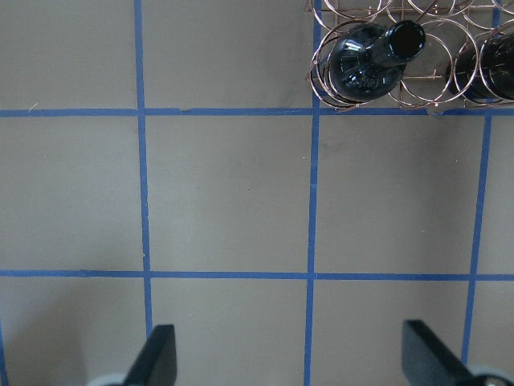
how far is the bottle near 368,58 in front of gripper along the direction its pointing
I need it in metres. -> 0.168 m along the approach axis.
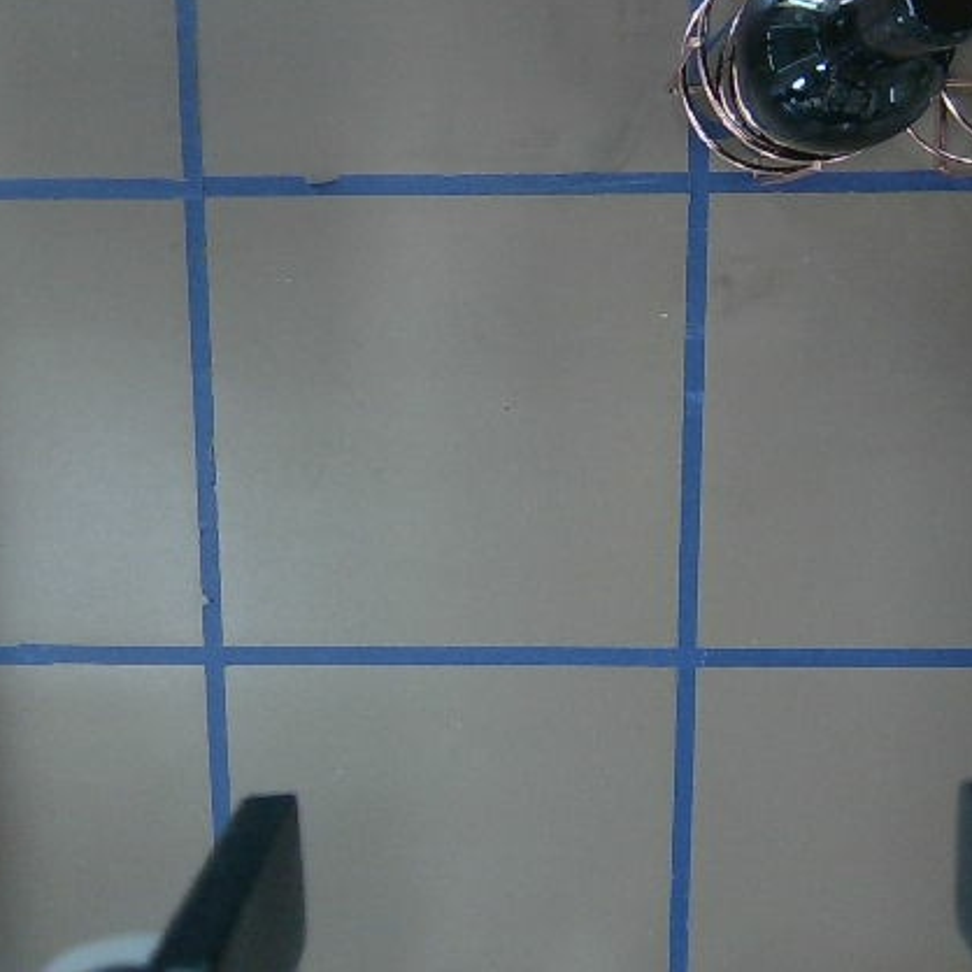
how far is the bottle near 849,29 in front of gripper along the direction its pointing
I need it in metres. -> 0.175 m along the approach axis.
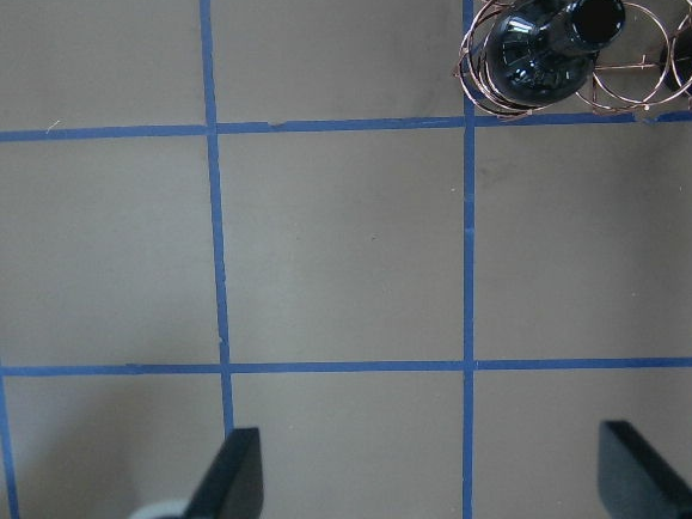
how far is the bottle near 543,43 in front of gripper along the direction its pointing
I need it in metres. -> 0.175 m along the approach axis.
